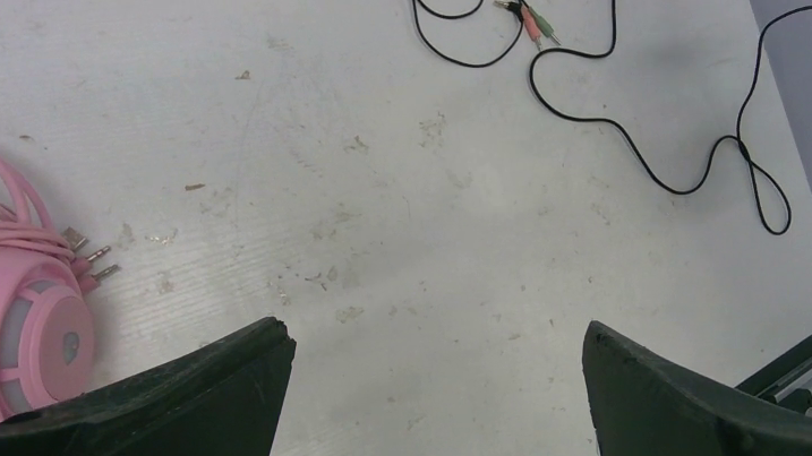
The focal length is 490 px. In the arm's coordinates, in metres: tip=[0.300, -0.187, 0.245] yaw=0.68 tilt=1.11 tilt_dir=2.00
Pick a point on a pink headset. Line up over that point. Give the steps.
Pink headset: at (33, 334)
Spot straight below the gripper: (305, 342)
Gap right in the picture: about -0.136 m
Gap up in the picture: about 0.000 m
Picture right, in the arm's axes = (cos(yaw), sin(yaw)) = (cos(0.68), sin(0.68)) = (0.778, 0.629)
Picture up, in the arm's axes = (-sin(yaw), cos(yaw)) = (-0.629, 0.778)
Move = gap right * picture right + gap up * picture up = -0.136 * (0.778, 0.629) + 0.000 * (-0.629, 0.778) = (-0.106, -0.086) m
New position = tip + move = (0.300, -0.187) + (-0.106, -0.086) = (0.194, -0.273) m
Distance to move = sqrt((-0.106)^2 + (-0.086)^2) = 0.136 m
Lined up to begin with (within 0.02 m)? 0.136 >= 0.02, so no
